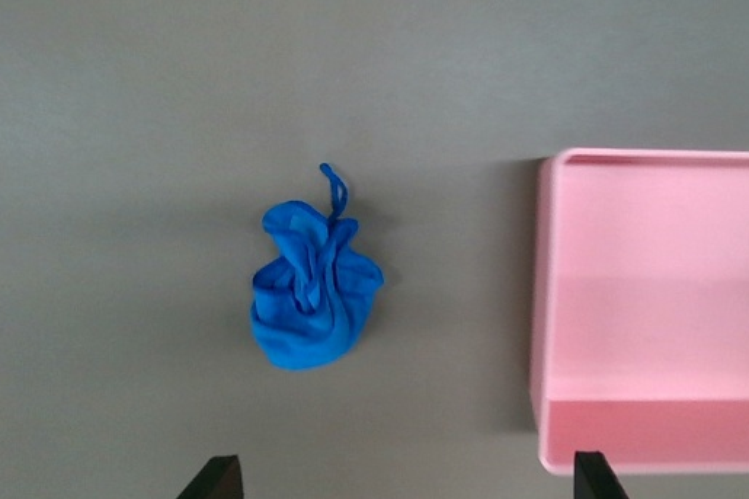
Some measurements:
From the viewpoint of this photo, the pink rectangular bin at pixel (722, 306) is 50.0 cm away.
Relative to the gripper, the pink rectangular bin is on the right.
